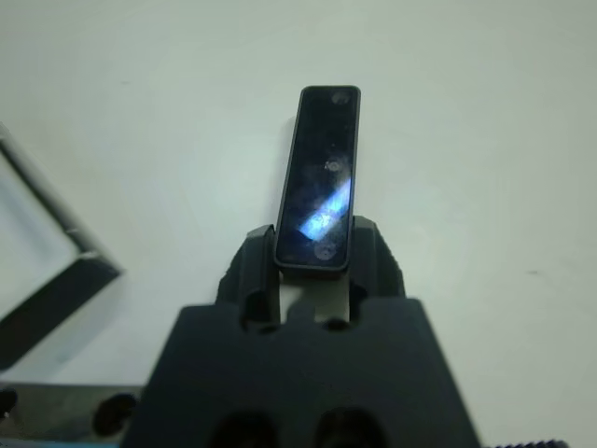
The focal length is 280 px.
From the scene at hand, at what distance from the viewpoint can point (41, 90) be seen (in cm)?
13.7

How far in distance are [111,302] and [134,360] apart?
0.02 m

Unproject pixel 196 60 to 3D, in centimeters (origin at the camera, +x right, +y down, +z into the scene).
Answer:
(-6.4, -10.2, 15.7)

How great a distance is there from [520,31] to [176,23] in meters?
0.26

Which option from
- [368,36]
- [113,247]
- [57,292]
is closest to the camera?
[57,292]

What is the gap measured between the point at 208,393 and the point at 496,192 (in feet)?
0.53

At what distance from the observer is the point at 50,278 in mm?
85

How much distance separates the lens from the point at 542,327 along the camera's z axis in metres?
0.12

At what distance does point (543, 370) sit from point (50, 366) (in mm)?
188

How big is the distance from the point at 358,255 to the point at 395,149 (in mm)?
88

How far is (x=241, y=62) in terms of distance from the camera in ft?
0.53

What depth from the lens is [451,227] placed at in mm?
135

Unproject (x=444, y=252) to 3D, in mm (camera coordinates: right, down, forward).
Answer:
(64, 6, 129)

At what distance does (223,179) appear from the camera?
0.13m

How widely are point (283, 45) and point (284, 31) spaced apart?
0.01 meters

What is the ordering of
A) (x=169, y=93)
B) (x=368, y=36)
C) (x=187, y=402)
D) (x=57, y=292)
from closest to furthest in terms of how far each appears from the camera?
(x=187, y=402)
(x=57, y=292)
(x=169, y=93)
(x=368, y=36)

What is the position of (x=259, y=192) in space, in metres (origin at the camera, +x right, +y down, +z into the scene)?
(-0.023, -0.022, 0.129)

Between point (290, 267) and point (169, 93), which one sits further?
point (169, 93)

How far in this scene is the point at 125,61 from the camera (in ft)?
0.49

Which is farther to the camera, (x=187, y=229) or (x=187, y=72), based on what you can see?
(x=187, y=72)

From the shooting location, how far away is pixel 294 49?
17.1 centimetres

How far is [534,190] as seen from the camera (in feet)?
0.49

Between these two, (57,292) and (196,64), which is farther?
(196,64)
